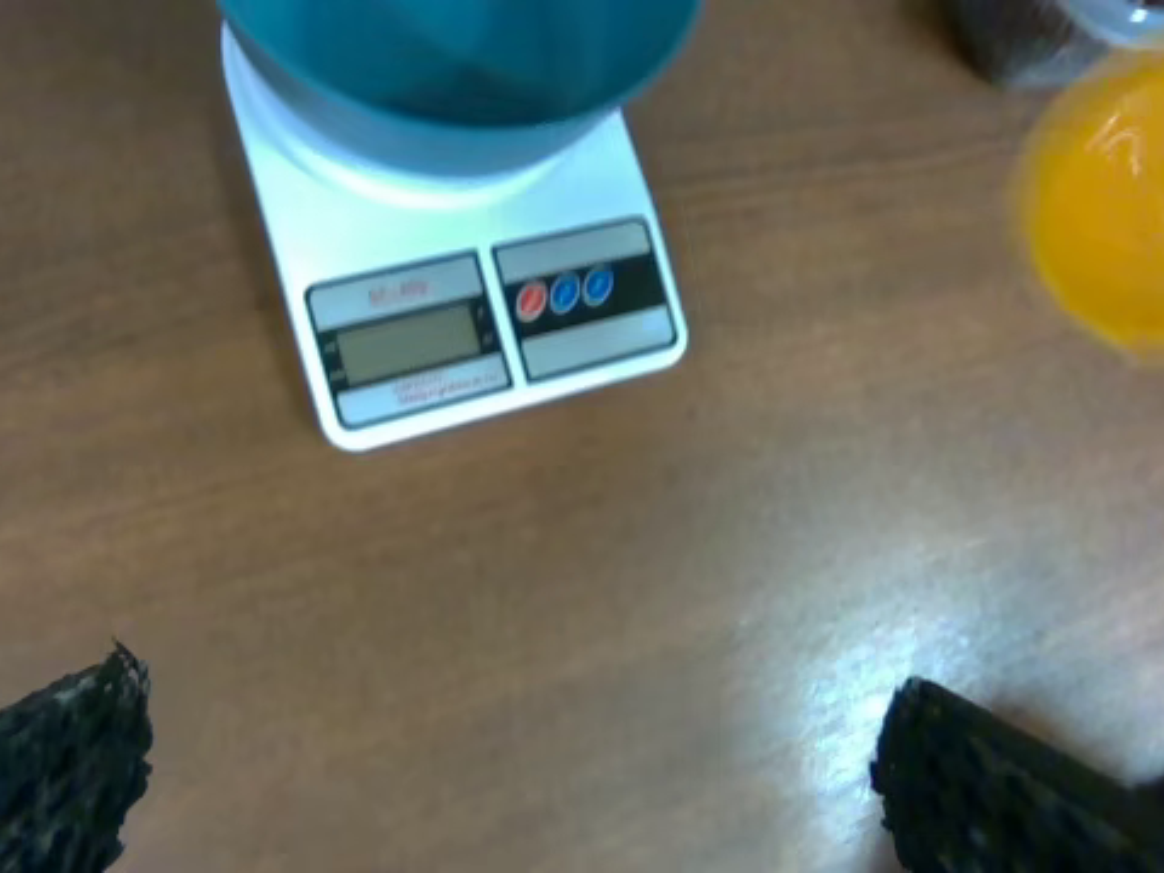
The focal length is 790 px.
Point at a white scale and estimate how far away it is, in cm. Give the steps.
Position in the image: (481, 289)
Opposite edges: (272, 245), (633, 150)
Apparent size = √((633 − 272)² + (245 − 150)²) = 373 px
Physical size ≈ 15.2 cm
Depth = focal length × physical size ÷ apparent size = 790 × 15.2 ÷ 373 = 32.2 cm
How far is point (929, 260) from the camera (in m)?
0.384
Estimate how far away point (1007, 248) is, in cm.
39.7
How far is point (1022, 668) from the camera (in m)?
0.355
